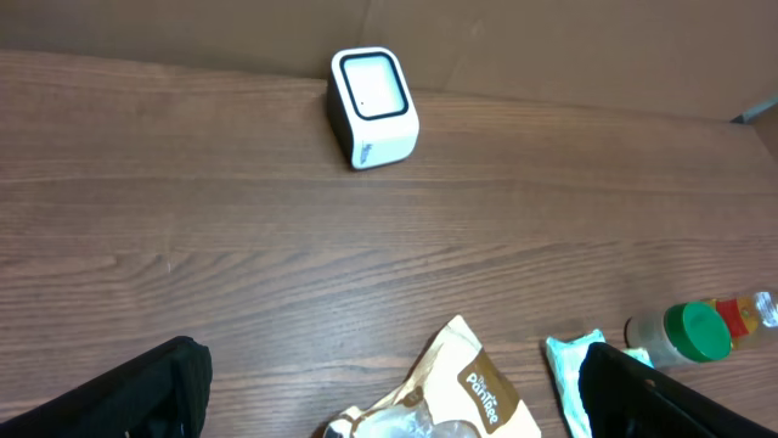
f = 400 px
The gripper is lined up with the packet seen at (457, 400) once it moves 0.065 meters right and 0.254 meters down.
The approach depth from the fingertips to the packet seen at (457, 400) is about 0.195 meters.
